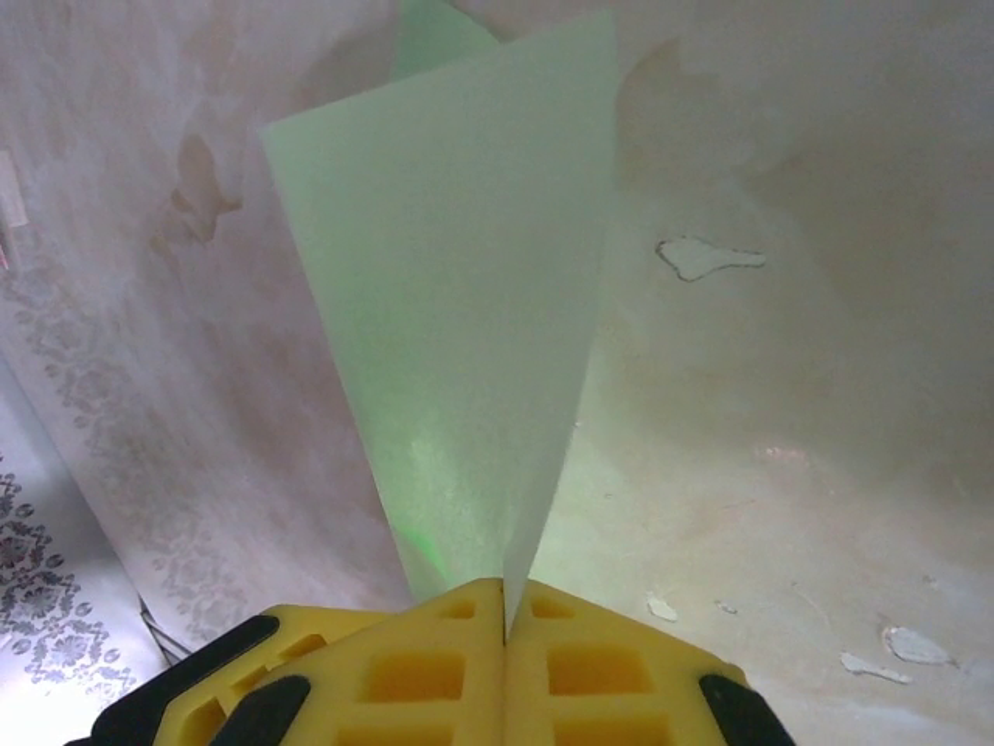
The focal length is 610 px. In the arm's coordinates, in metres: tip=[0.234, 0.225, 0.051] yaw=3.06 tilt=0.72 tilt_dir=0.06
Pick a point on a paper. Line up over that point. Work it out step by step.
Paper: at (468, 280)
Going straight down, the gripper lands at: (639, 474)
Error right in the image ≈ -0.044 m
Error up in the image ≈ 0.031 m
Image right, in the arm's axes = (cos(yaw), sin(yaw)) = (cos(3.06), sin(3.06)) = (-0.997, 0.082)
Image up, in the arm's axes = (-sin(yaw), cos(yaw)) = (-0.082, -0.997)
Move = error right · image right + error up · image up = -0.044 · (-0.997, 0.082) + 0.031 · (-0.082, -0.997) = (0.041, -0.035) m
Goal = tip + move = (0.234, 0.225) + (0.041, -0.035) = (0.275, 0.190) m
Distance to move = √(0.041² + (-0.035)²) = 0.054 m
Lined up before the move (within 0.02 m)? 0.054 ≥ 0.02, so no
